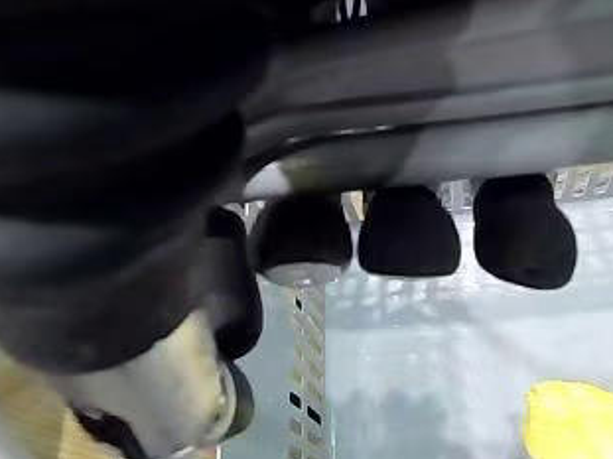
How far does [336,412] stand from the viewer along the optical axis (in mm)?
338

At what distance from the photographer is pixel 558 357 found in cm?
33.0

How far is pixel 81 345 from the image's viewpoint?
6.6cm

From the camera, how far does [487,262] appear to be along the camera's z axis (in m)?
0.115

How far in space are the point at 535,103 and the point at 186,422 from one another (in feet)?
0.221

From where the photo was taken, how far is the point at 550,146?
0.288ft

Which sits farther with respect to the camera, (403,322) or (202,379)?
(403,322)

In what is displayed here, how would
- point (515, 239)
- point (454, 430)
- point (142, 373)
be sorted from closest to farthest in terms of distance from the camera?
point (142, 373), point (515, 239), point (454, 430)

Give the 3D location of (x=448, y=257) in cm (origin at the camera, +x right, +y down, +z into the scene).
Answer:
(2.8, 0.6, 11.9)

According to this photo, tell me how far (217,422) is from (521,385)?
27.5cm

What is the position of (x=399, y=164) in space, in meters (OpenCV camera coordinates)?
(0.014, -0.010, 0.092)

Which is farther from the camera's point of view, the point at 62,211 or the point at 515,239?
the point at 515,239

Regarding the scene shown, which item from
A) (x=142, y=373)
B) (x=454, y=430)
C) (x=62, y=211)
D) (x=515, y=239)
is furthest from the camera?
(x=454, y=430)

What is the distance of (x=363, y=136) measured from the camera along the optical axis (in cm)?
9.0

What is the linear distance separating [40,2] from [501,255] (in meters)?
0.088

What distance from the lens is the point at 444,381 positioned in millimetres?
338

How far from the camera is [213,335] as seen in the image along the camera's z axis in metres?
0.090

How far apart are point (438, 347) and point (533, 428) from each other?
6.9cm

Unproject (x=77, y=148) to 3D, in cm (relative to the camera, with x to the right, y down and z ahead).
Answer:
(-1.9, -0.7, 4.9)

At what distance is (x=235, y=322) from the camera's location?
10.1 centimetres
